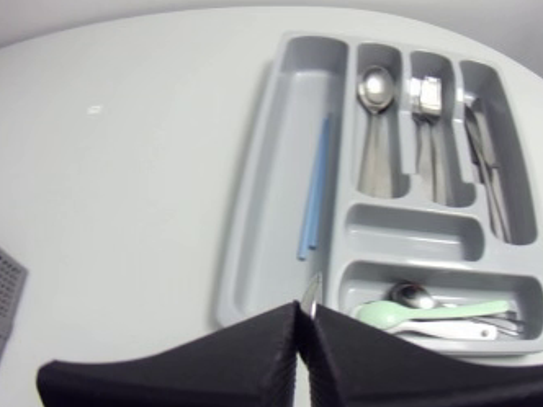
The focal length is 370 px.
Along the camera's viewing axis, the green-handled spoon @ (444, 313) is 28 cm out.
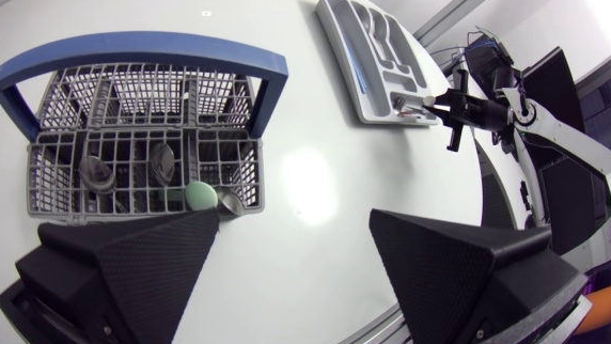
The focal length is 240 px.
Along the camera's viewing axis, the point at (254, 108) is 18 cm out.
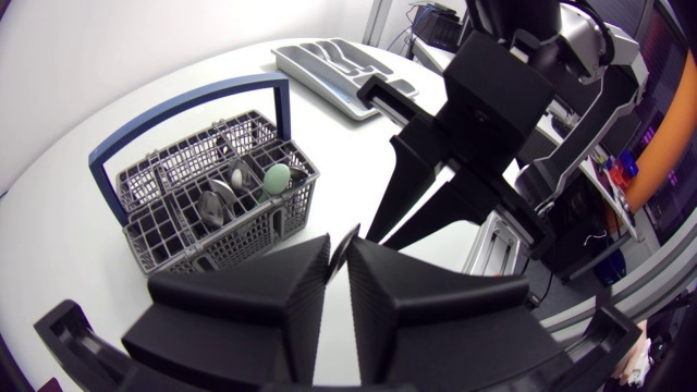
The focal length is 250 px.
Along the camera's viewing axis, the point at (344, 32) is 113 cm out.
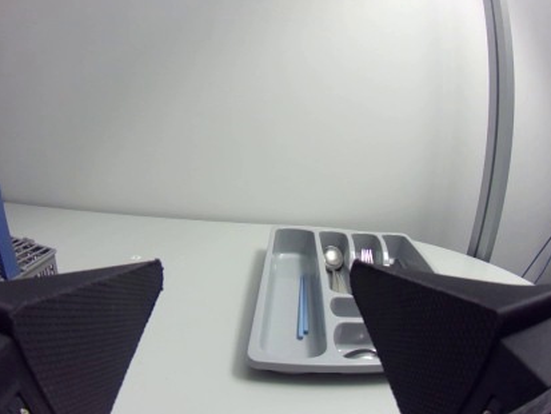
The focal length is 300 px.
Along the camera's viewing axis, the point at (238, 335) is 36 cm out.
